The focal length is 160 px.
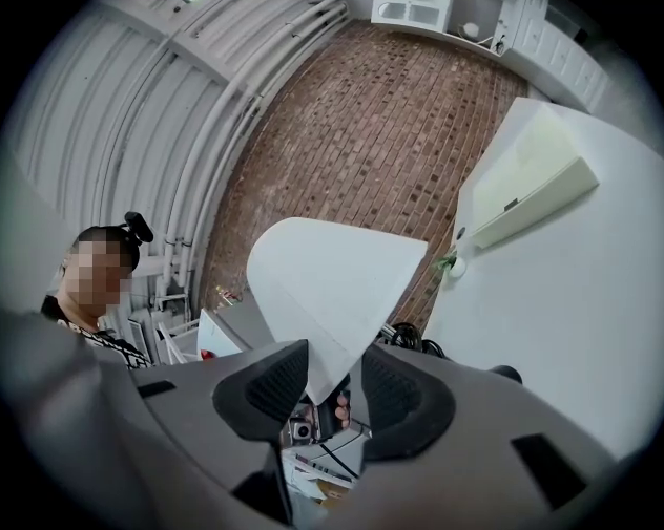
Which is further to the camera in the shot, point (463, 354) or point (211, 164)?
point (211, 164)

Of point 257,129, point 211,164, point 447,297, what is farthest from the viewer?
point 257,129

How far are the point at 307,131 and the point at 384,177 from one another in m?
0.730

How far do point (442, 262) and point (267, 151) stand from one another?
4.943 feet

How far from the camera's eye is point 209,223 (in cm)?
142.2

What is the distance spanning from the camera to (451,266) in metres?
0.379

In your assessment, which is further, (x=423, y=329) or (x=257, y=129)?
(x=257, y=129)

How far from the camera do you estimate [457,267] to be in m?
0.372

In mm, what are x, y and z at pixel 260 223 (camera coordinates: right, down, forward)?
(-585, -341, 1212)

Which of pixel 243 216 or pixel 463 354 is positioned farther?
pixel 243 216

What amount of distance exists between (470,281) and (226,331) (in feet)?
2.915

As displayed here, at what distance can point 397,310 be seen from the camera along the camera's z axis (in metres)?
0.935

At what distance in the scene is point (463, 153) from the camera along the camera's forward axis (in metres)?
0.702

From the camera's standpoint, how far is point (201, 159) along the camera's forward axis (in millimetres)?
1037

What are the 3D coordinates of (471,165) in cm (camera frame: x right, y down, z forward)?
(86.7, -62.5, 69.7)

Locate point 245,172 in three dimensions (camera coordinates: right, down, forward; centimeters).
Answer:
(-79.8, -84.6, 123.9)

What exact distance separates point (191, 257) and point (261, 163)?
114.5 cm

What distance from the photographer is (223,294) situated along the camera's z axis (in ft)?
2.753

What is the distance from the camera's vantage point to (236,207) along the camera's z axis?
1293 millimetres

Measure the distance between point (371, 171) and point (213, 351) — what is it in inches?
52.25

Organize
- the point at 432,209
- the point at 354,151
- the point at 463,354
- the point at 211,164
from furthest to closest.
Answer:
the point at 211,164 > the point at 354,151 > the point at 432,209 > the point at 463,354

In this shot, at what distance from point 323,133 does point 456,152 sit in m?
0.931

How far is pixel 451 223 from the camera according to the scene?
78.7cm
